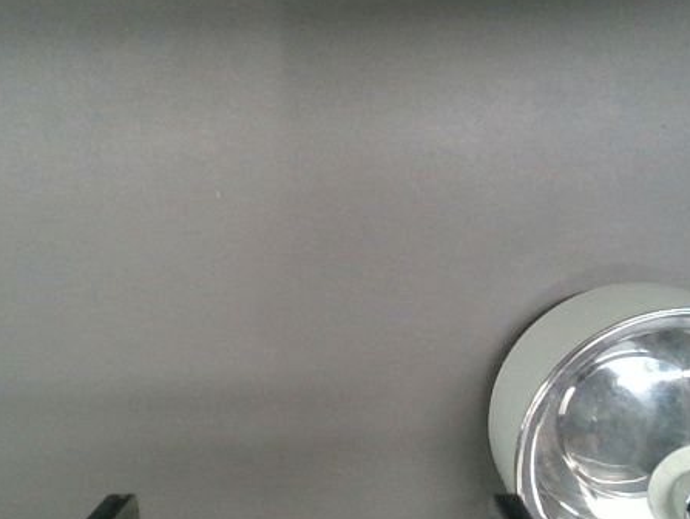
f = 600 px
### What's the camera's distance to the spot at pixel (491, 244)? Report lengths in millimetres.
553 mm.

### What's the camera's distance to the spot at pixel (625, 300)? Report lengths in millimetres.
472 mm.

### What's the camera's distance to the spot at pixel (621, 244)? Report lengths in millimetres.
545 mm.

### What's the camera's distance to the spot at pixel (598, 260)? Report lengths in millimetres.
547 mm.

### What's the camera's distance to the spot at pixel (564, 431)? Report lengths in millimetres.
520 mm.

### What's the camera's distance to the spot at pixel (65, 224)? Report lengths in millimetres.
580 mm.

